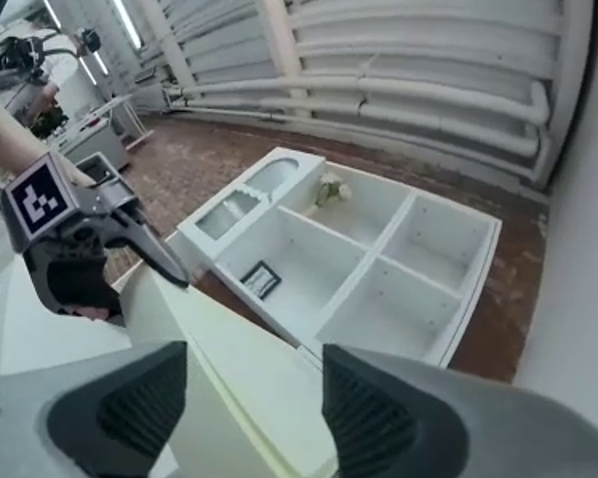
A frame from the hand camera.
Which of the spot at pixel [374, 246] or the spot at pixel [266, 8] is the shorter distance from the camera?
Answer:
The spot at pixel [374, 246].
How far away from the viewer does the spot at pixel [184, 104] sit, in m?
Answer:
2.86 metres.
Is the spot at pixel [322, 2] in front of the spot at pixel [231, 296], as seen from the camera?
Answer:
No.
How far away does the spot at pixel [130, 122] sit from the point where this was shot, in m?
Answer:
2.89 metres.
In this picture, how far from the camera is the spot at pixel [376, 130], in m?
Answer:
1.54 metres.
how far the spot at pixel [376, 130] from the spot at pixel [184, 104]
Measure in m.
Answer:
2.74 metres.
